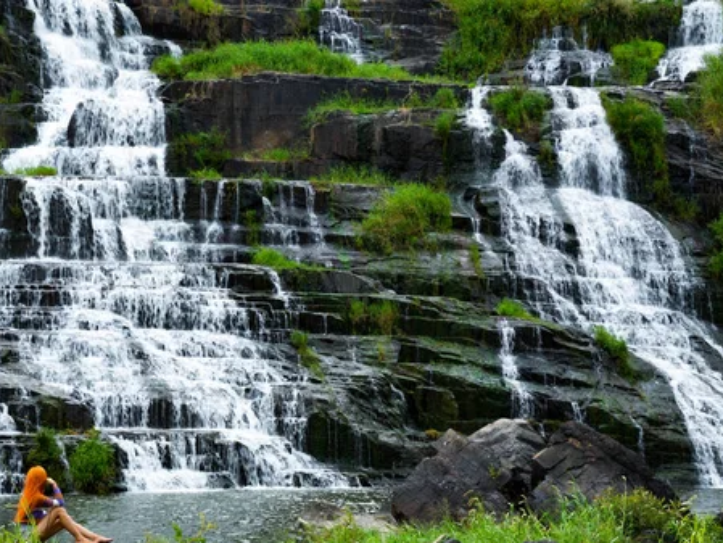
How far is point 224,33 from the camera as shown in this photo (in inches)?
1477

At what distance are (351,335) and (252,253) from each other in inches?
155

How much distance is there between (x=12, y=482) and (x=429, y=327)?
926 centimetres

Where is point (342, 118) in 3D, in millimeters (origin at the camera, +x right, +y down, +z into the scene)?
(-540, -4263, 30599)

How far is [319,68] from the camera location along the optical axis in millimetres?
34975

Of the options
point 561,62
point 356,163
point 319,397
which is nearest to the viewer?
point 319,397

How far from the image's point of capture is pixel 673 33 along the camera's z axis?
123 feet

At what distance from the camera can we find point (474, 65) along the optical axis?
3758 centimetres

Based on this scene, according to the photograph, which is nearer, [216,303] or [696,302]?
[216,303]

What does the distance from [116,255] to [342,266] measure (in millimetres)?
5133

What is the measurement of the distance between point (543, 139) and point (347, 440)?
1384 cm

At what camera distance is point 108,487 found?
1674 centimetres

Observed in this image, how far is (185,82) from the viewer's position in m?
31.8

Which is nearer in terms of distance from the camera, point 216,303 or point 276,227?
point 216,303

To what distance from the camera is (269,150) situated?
31.3m

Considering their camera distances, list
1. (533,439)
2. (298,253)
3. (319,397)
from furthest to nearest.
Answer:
1. (298,253)
2. (319,397)
3. (533,439)

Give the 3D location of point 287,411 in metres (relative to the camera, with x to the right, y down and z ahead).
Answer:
(-1.32, 2.49, 19.49)

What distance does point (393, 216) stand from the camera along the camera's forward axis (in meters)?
26.2

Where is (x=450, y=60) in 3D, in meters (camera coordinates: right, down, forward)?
(3.03, -7.24, 37.85)

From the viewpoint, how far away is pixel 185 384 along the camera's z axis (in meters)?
19.6

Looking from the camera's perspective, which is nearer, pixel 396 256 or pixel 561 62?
pixel 396 256

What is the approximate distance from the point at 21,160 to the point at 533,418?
1587 cm

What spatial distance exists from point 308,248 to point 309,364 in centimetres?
514
